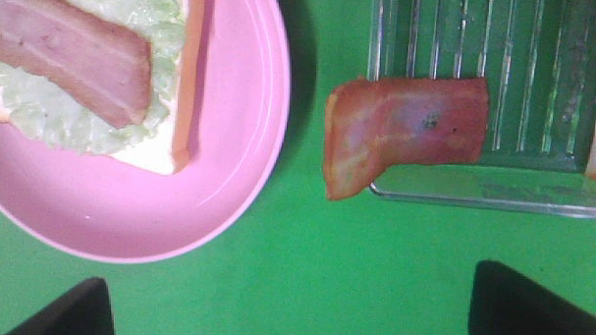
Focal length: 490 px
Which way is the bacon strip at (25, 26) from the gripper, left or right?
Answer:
left
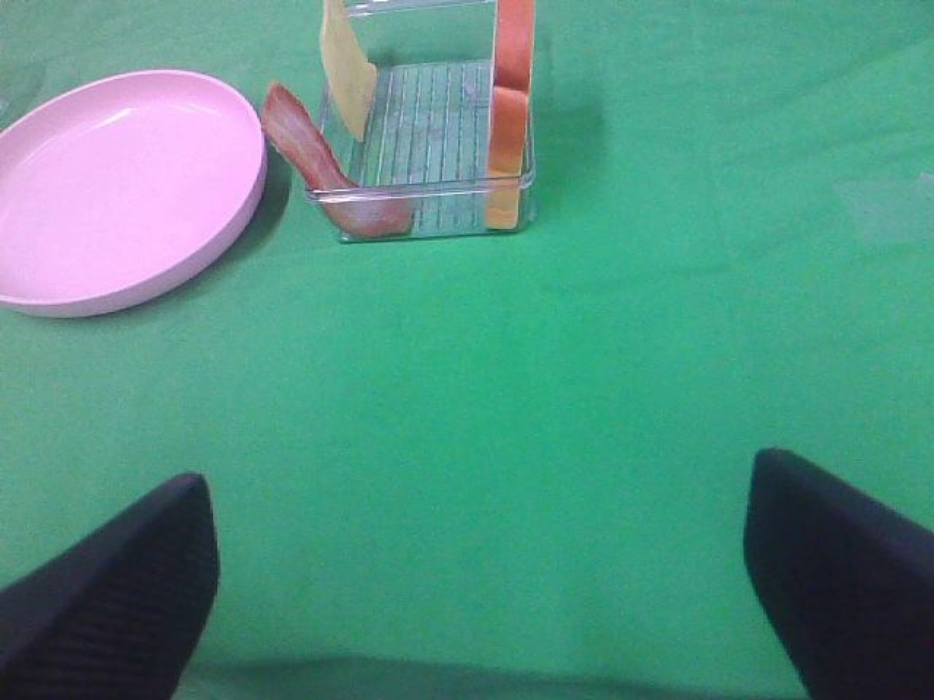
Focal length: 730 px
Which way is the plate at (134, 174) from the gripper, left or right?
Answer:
left
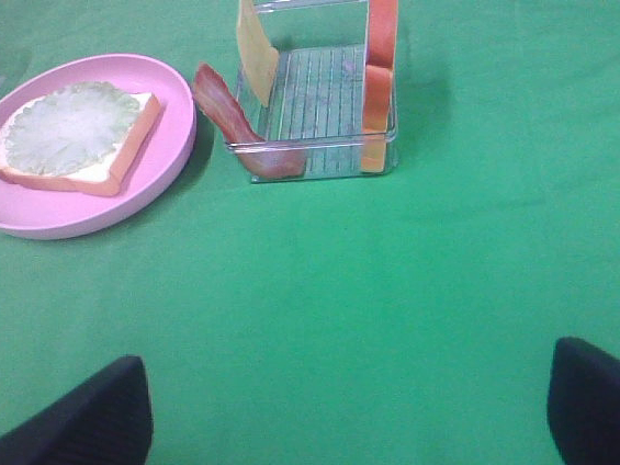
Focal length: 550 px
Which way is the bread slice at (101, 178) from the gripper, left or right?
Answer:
left
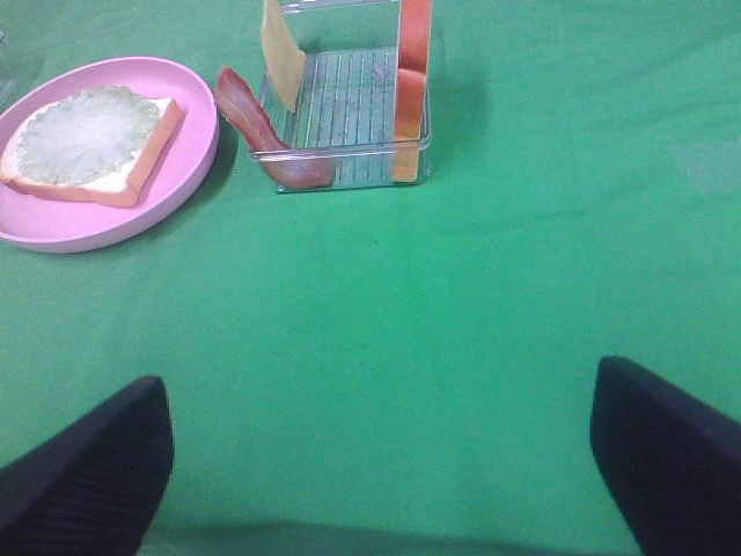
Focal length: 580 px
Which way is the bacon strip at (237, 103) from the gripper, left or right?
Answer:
left
